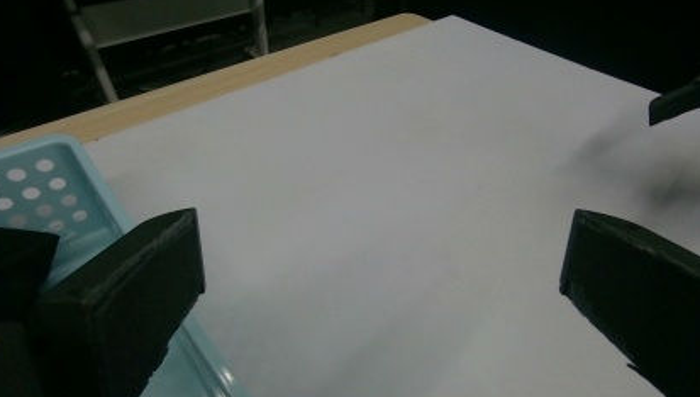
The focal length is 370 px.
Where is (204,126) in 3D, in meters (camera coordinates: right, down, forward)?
(-0.157, -0.078, 0.396)

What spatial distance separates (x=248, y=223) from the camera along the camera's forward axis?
31.0 cm

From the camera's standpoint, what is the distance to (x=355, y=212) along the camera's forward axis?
0.33 metres

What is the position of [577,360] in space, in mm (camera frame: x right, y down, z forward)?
(154, 110, 248)

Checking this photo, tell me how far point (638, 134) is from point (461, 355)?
0.37 metres

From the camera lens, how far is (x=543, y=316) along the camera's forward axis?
0.27 metres

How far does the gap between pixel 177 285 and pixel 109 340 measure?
0.02 meters

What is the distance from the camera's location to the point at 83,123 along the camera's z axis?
0.42 meters

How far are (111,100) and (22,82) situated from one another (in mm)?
318

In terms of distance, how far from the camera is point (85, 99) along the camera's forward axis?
1.58 meters

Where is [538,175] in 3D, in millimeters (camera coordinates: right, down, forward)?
(192, -23, 375)

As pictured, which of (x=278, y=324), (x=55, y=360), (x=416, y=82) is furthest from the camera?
(x=416, y=82)

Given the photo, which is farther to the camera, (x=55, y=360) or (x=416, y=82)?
(x=416, y=82)

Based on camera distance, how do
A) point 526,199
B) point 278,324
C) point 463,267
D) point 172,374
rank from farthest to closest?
point 526,199 → point 463,267 → point 278,324 → point 172,374

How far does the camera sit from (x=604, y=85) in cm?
51.0

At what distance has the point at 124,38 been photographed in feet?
4.84

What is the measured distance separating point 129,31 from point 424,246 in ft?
5.47

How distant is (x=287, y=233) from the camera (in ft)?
1.00

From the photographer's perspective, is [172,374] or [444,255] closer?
[172,374]

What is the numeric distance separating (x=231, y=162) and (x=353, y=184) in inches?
4.81

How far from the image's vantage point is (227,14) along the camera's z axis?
1.71m

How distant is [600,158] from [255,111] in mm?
389

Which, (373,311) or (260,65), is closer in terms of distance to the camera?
(373,311)
